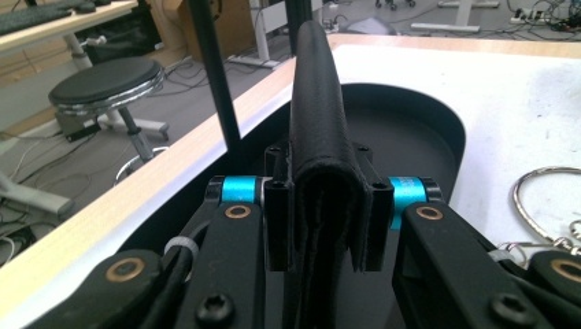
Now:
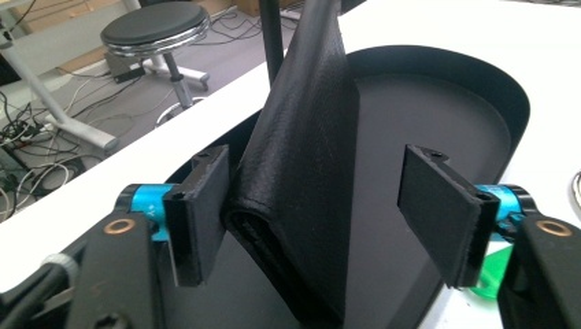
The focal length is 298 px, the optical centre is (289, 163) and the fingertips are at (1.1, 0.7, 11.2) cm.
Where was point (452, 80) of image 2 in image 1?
[398, 112]
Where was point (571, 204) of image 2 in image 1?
[514, 216]
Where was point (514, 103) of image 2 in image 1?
[452, 129]
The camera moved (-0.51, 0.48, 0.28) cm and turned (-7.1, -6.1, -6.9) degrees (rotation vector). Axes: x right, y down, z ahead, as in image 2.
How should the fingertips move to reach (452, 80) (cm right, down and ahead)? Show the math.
Same point in image 1: (398, 112)
Lens distortion: small
Without the rotation = (398, 112) rotated by (7.1, 6.1, 6.9) degrees = (447, 86)
Disparity in y = 86 - 80 = 6 px, too small to triangulate
Depth by eye ≈ 26.1 cm
Right of the camera ≈ 14.5 cm
Down from the camera ≈ -7.4 cm
From the fingertips = (right, down, depth) - fingertips = (14.5, -7.4, 26.1) - (1.1, 0.7, 11.2) = (13.4, -8.1, 14.9) cm
Between the fingers? no
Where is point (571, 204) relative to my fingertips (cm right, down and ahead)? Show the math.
Same point in image 1: (514, 216)
Lens distortion: small, but the shift is too small to rely on once the turn is undone
Depth by eye ≈ 17.3 cm
Right of the camera ≈ 16.6 cm
Down from the camera ≈ 2.4 cm
From the fingertips = (right, down, depth) - fingertips = (16.6, 2.4, 17.3) - (1.1, 0.7, 11.2) = (15.5, 1.7, 6.1) cm
Between the fingers? no
